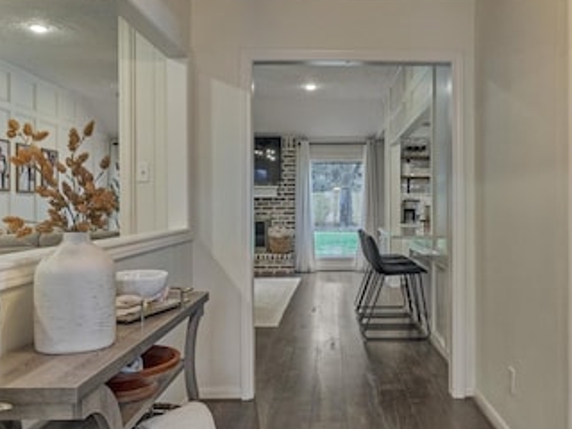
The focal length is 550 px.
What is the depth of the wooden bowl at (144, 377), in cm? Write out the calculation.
Edge pixels: (116, 399), (178, 350)
Real size ≈ 23.7 cm
Size in the image = sqrt((178 - 116)^2 + (399 - 350)^2) = 79 px
Distance = focal length * real size / size in the image = 550 * 23.7 / 79 = 165.0 cm
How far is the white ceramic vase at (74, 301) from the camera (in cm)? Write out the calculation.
Edge pixels: (74, 232), (74, 354)
Real size ≈ 29.8 cm
Size in the image = 354 - 232 = 122 px
Distance = focal length * real size / size in the image = 550 * 29.8 / 122 = 134.3 cm
